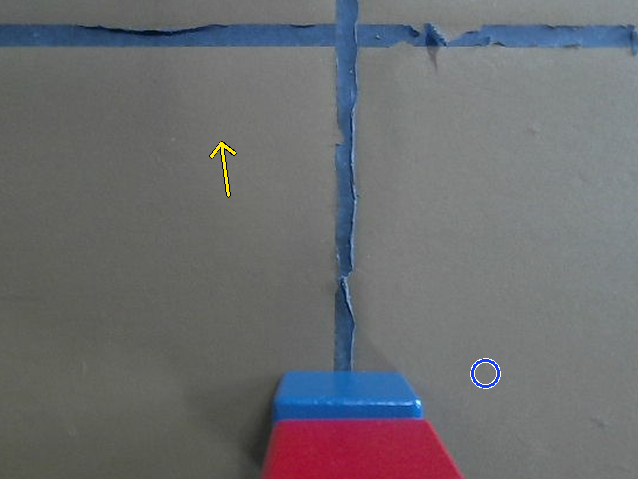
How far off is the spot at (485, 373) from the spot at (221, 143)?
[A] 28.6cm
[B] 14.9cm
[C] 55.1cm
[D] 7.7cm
[B] 14.9cm
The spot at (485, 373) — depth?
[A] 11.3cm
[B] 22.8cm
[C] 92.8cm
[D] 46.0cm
[B] 22.8cm
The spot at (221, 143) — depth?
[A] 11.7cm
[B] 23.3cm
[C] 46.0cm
[B] 23.3cm
